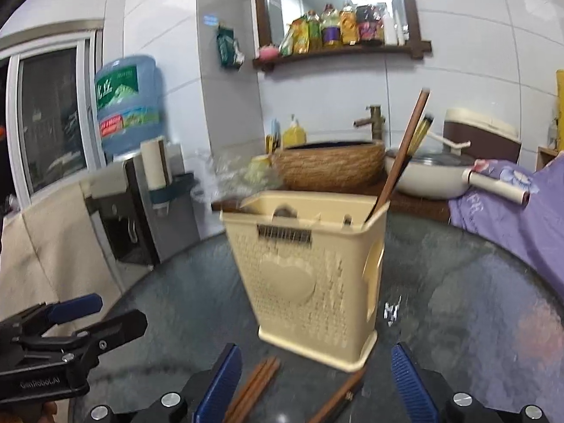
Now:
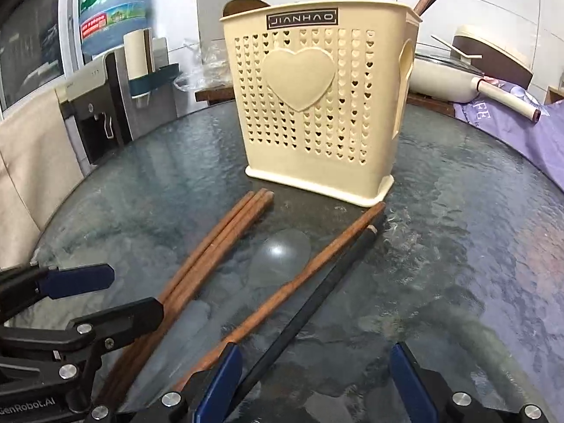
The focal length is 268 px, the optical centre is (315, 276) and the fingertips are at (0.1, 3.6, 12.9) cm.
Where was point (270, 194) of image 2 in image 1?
[278, 362]
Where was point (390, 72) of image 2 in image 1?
[356, 281]
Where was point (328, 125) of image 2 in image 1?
[316, 314]
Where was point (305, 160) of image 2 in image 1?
[302, 335]
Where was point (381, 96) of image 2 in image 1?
[351, 298]
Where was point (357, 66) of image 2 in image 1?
[331, 277]
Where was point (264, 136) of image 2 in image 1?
[269, 311]
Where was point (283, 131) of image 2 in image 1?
[283, 311]
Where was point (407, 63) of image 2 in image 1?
[376, 258]
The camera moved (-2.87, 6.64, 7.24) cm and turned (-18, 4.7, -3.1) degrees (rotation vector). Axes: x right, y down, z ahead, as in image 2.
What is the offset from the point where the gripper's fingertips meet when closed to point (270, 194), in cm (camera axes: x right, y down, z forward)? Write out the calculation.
In image 1: (278, 362)
Lens distortion: too large to triangulate
Estimated depth: about 20.7 cm
Right of the camera: about -3.6 cm
Down from the camera: about -6.6 cm
Offset = (right, down, depth) - fingertips = (-3.6, -6.6, 20.7) - (0.1, 3.6, 12.9) = (-3.7, -10.2, 7.8) cm
Would the fingertips close on that exact spot? no
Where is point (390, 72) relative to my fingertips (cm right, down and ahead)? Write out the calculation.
In image 1: (356, 281)
Lens distortion: too large to triangulate
Estimated depth: about 12.1 cm
Right of the camera: about 4.5 cm
Down from the camera: about -12.2 cm
Offset = (right, down, depth) - fingertips = (4.5, -12.2, 12.1) - (0.1, 3.6, 12.9) = (4.4, -15.8, -0.8) cm
Would the fingertips close on that exact spot? no
